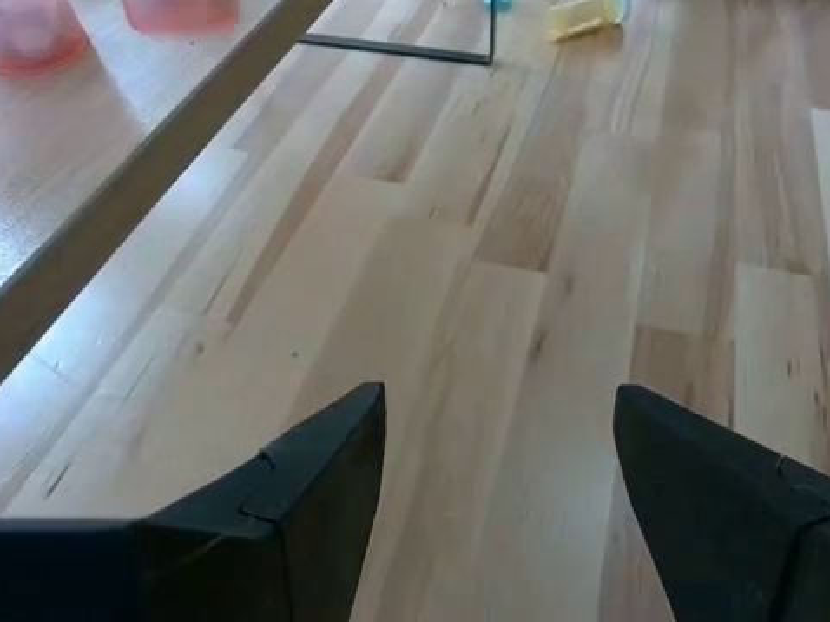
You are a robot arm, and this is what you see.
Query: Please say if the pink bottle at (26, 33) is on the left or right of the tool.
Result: Should be left.
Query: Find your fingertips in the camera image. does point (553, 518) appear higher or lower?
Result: In the camera image, point (553, 518) appears lower than the fingertips.
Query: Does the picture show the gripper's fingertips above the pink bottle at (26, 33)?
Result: No.
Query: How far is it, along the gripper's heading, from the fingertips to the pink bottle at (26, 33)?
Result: 1.5 inches in the pointing direction.
